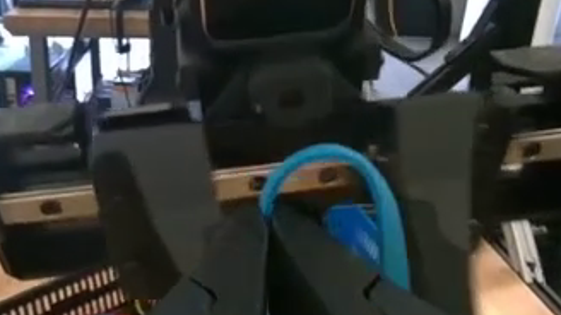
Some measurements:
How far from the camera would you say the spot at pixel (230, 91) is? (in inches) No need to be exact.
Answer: 6 inches
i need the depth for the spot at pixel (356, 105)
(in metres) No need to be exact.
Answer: 0.16 metres
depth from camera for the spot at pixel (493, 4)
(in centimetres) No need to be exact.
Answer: 60 centimetres
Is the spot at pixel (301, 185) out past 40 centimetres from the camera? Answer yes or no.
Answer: No
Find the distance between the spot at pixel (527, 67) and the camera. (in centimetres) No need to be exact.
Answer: 16 centimetres
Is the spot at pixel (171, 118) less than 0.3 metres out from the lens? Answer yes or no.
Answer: Yes
